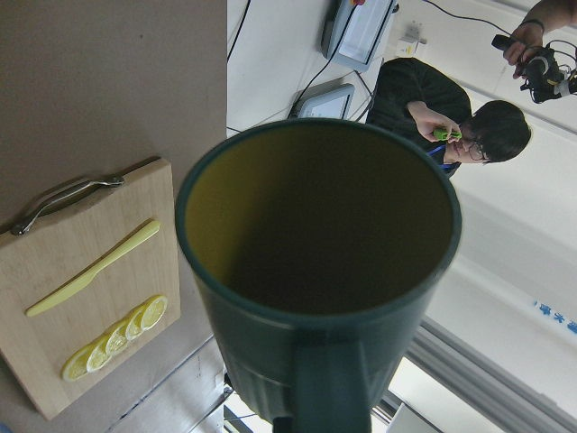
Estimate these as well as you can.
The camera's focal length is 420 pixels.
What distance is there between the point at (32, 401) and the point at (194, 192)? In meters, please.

Just about 0.563 meters.

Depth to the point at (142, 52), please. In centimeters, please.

Approximately 41.6 centimeters.

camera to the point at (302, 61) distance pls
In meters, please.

Around 0.837 meters.

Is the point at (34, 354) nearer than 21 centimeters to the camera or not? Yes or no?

No.

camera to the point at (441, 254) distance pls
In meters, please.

Approximately 0.121 meters.

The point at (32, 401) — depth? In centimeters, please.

Depth: 53.8 centimeters.

